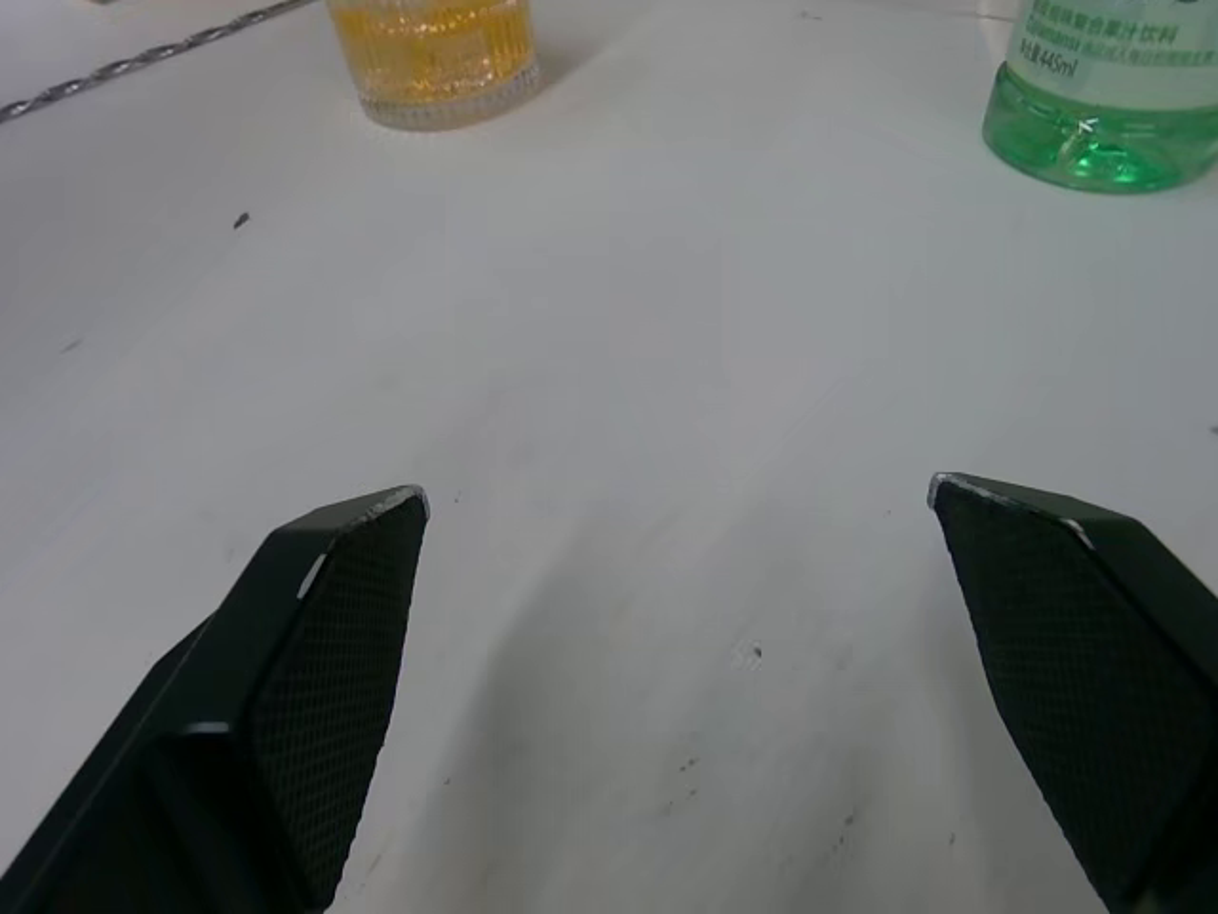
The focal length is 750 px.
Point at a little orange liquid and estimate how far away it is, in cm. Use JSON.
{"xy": [415, 52], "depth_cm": 24.0}
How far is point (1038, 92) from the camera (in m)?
0.198
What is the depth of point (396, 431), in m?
0.164
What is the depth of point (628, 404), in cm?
16.4
